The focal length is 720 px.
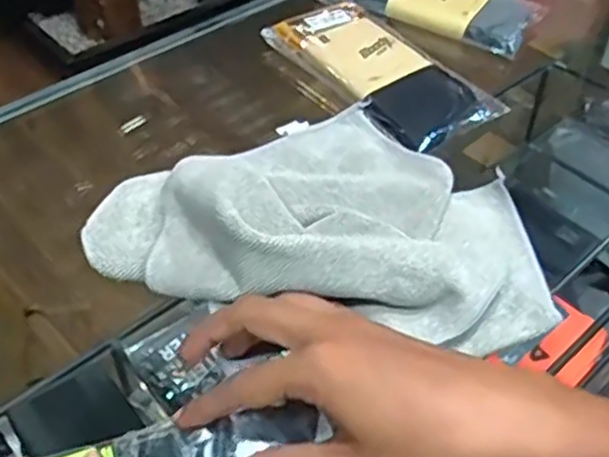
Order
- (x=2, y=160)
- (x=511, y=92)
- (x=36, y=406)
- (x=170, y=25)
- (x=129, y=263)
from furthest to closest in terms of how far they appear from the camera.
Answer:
1. (x=170, y=25)
2. (x=2, y=160)
3. (x=511, y=92)
4. (x=36, y=406)
5. (x=129, y=263)

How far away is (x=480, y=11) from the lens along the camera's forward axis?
672 millimetres

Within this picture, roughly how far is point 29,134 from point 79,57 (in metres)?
0.41

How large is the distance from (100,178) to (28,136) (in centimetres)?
45.2

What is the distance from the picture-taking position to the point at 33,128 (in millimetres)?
2257

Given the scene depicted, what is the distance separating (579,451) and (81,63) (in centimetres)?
244.9

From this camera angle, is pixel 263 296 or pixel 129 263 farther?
pixel 129 263

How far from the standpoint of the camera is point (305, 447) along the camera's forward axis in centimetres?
33.2

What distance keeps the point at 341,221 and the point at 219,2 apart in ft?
8.13

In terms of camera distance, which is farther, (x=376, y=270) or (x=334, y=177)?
(x=334, y=177)

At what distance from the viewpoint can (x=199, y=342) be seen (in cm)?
37.4

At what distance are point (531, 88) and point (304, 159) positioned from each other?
90.7 centimetres

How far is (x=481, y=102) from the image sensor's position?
577 millimetres

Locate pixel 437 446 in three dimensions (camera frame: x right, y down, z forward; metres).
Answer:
(0.056, 0.091, 0.305)

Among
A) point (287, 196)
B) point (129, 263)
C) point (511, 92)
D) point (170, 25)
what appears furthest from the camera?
point (170, 25)

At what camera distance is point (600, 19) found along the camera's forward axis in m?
1.21

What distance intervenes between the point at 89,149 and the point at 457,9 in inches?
63.79

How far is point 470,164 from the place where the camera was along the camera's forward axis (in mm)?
1331

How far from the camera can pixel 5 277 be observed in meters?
1.90

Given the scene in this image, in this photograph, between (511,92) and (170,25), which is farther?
(170,25)

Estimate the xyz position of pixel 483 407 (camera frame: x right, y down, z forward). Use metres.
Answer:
(0.077, 0.076, 0.312)

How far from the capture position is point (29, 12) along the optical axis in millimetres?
2619

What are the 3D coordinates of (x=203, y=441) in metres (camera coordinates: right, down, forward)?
(-0.050, 0.105, 0.362)
